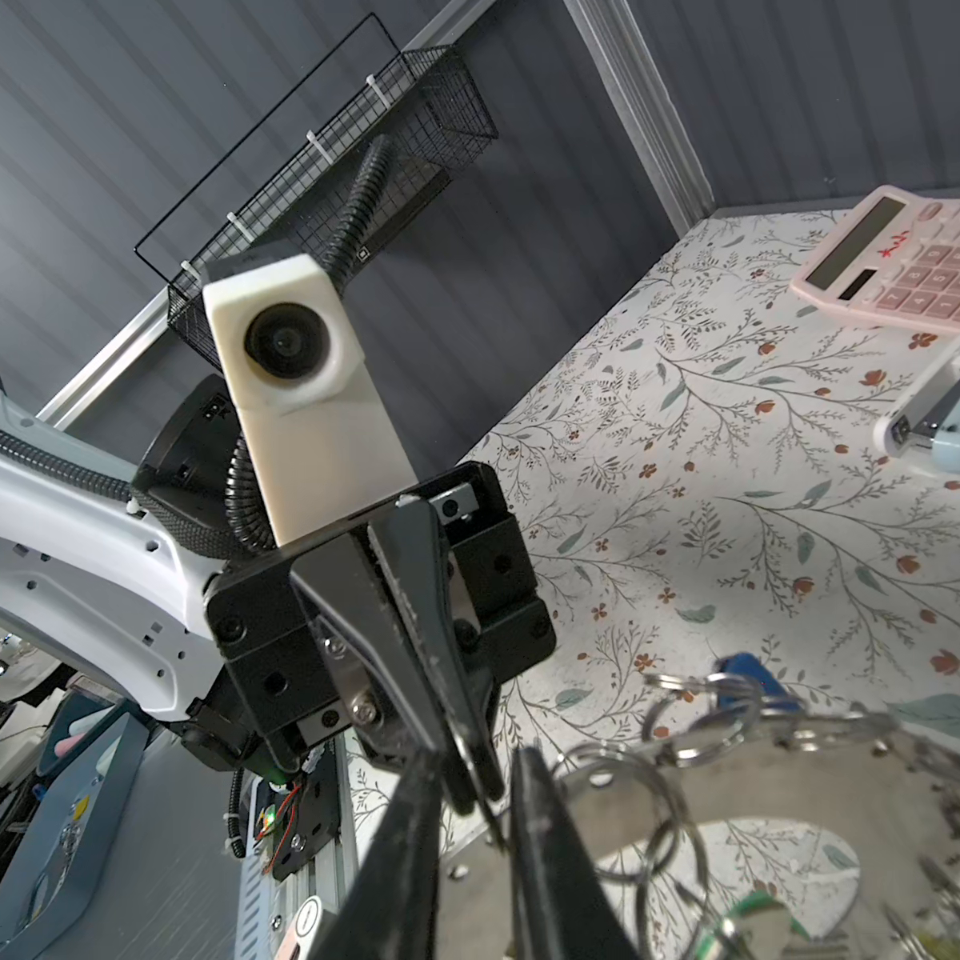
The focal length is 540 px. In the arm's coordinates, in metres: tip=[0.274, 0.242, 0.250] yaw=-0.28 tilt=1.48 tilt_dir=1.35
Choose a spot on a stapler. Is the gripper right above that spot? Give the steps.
Stapler: pixel (943, 428)
Spot straight below the gripper: (485, 788)
Error right in the image ≈ 0.187 m
Error up in the image ≈ 0.214 m
Image right, in the arm's axes = (cos(yaw), sin(yaw)) = (cos(-0.28), sin(-0.28)) = (0.961, -0.276)
Image up, in the arm's axes = (-sin(yaw), cos(yaw)) = (0.276, 0.961)
Move = error right * image right + error up * image up = 0.187 * (0.961, -0.276) + 0.214 * (0.276, 0.961) = (0.239, 0.154) m
Target = tip + move = (0.274, 0.242) + (0.239, 0.154) = (0.513, 0.396) m
Length of the move = sqrt(0.239^2 + 0.154^2) = 0.284 m
Lined up (within 0.02 m)? 0.284 >= 0.02, so no
